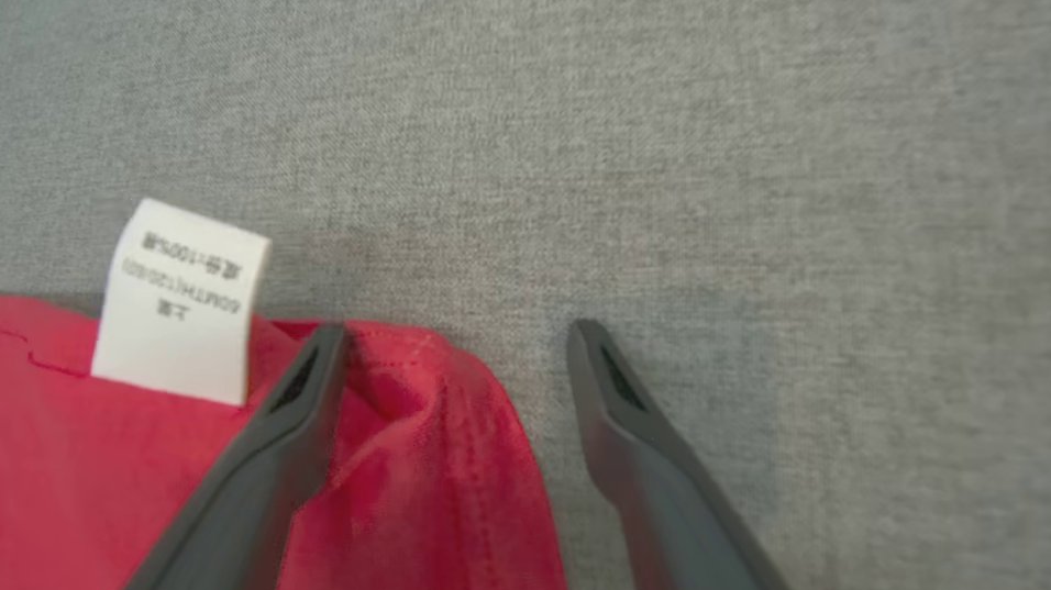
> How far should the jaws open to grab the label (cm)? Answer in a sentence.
The real-world width of the label is close to 2.4 centimeters.
